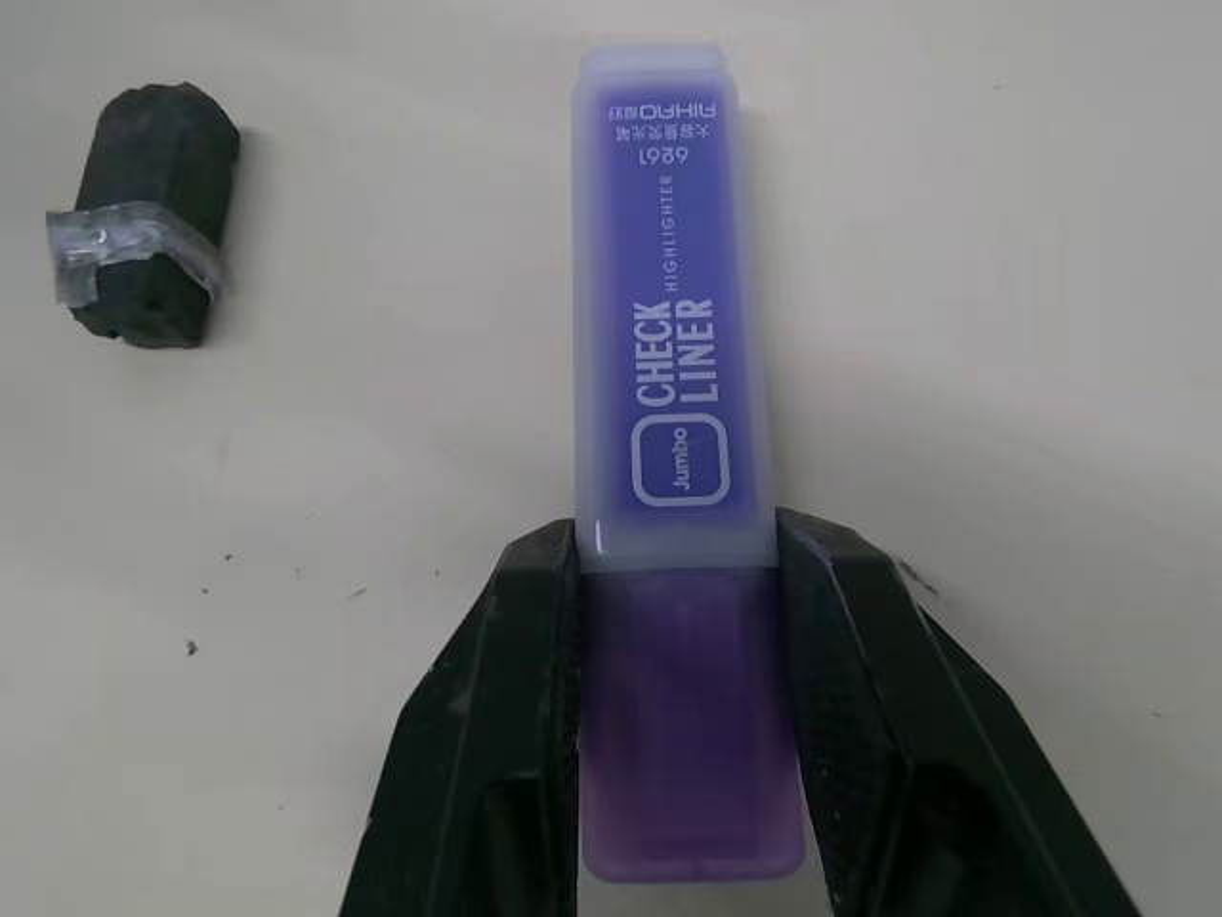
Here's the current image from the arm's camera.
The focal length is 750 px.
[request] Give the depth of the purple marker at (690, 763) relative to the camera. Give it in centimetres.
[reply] I'd say 8.3 centimetres.
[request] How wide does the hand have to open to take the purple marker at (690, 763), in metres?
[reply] Probably around 0.023 metres.
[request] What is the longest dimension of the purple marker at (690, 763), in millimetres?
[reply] That's around 106 millimetres.
